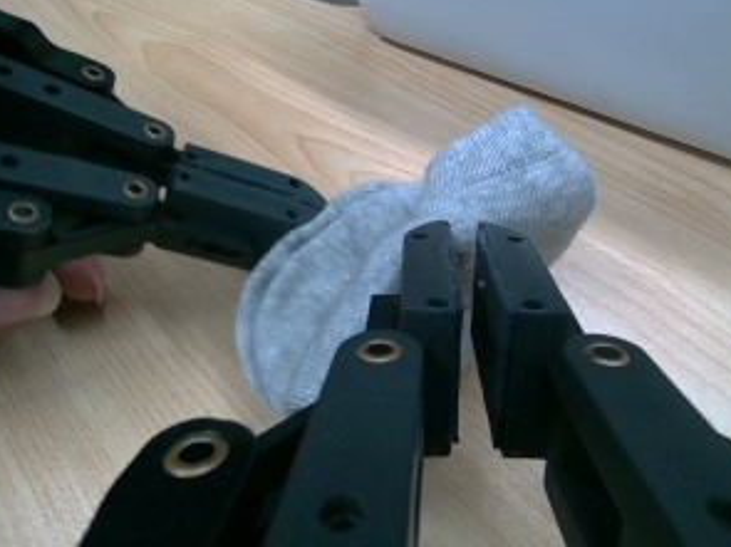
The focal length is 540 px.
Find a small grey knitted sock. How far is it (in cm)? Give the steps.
Location: (509, 179)
Opposite edges: (238, 350), (573, 153)
Size in pixels = √((573 - 238)² + (350 - 153)²) = 389 px
Real size ≈ 8.1 cm
Depth = focal length × real size / size in pixels = 540 × 8.1 / 389 = 11.2 cm
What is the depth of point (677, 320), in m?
0.139
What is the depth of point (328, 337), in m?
0.099
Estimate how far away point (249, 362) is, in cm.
10.9
